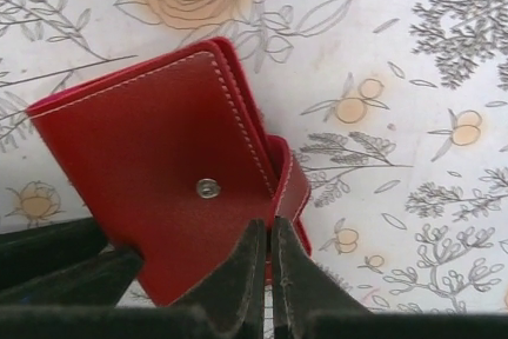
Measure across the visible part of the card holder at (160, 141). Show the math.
Actual size ~ 7.4 cm
Opposite edges: (97, 218), (261, 125)
Size in pixels = sqrt((261 - 97)**2 + (218 - 125)**2) = 189 px
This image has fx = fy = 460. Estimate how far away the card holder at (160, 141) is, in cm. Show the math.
Distance = focal length * actual size / size in pixels = 460 * 7.4 / 189 = 18.0 cm
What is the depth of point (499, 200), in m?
0.198
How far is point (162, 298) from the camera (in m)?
0.197
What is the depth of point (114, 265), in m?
0.175
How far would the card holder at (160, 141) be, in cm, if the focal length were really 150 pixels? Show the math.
Distance = focal length * actual size / size in pixels = 150 * 7.4 / 189 = 5.9 cm
